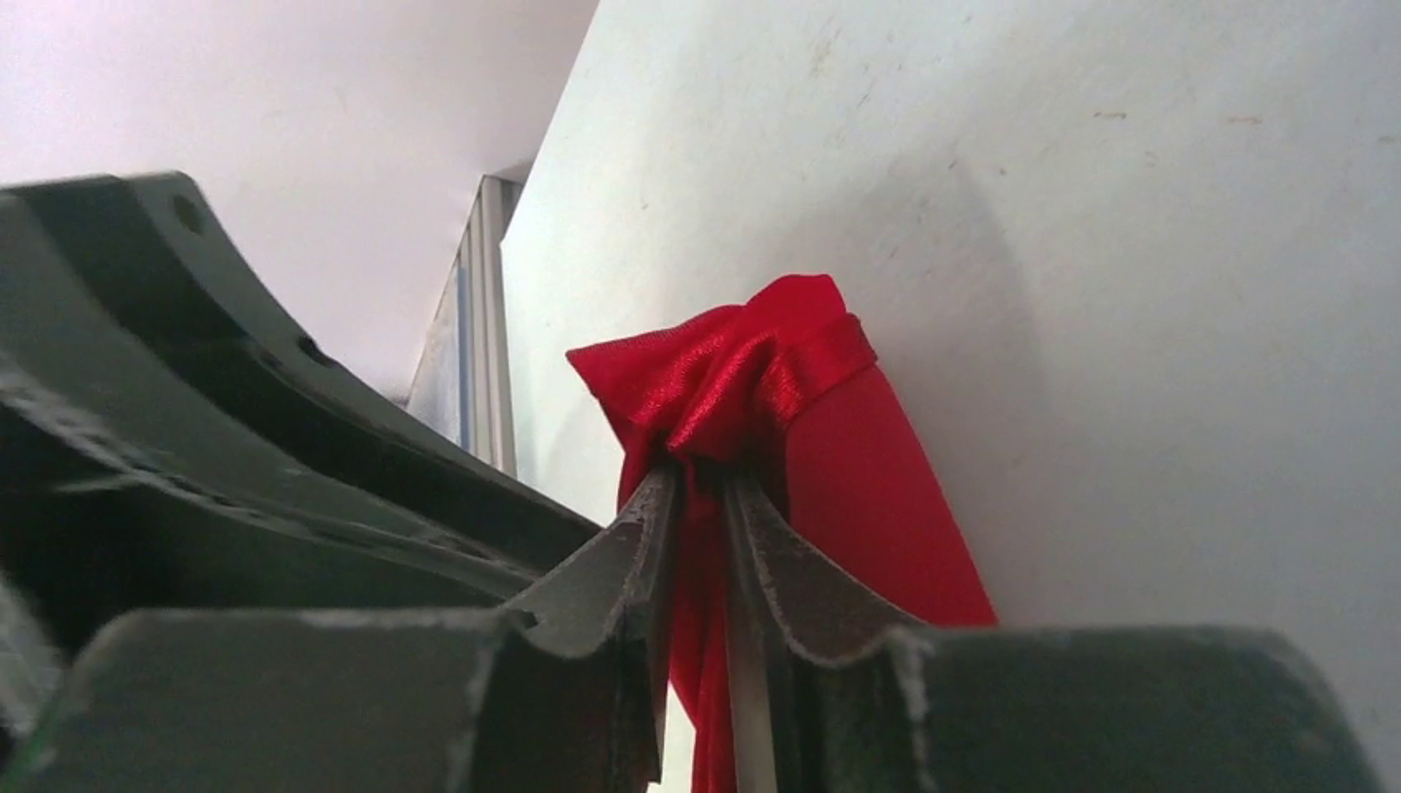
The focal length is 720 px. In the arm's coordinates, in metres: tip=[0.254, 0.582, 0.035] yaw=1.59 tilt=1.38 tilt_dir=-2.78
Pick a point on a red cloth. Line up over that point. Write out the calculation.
Red cloth: at (750, 389)
Going straight down, the gripper lands at: (698, 477)
Offset right in the image ~ 0.028 m
Offset up in the image ~ 0.011 m
Image right, in the arm's axes = (cos(yaw), sin(yaw)) = (cos(1.59), sin(1.59)) = (-0.019, 1.000)
Image up, in the arm's axes = (-sin(yaw), cos(yaw)) = (-1.000, -0.019)
Move = offset right * image right + offset up * image up = 0.028 * (-0.019, 1.000) + 0.011 * (-1.000, -0.019) = (-0.012, 0.028) m
Goal = tip + move = (0.254, 0.582) + (-0.012, 0.028) = (0.242, 0.610) m
Length of the move = sqrt((-0.012)**2 + 0.028**2) = 0.030 m
Lined up to begin with (within 0.02 m)? 0.030 >= 0.02, so no
